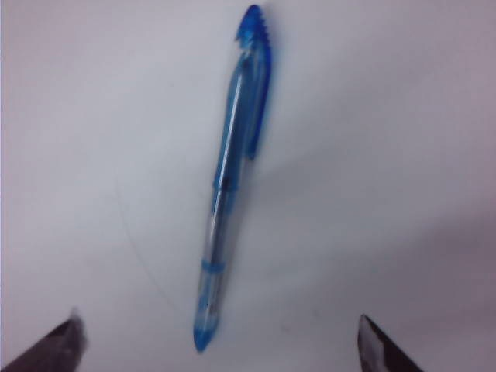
[request] Do you know how far the fingertips are from the pen @ column 246, row 94 (cm)? No need to be exact.
[reply] 8
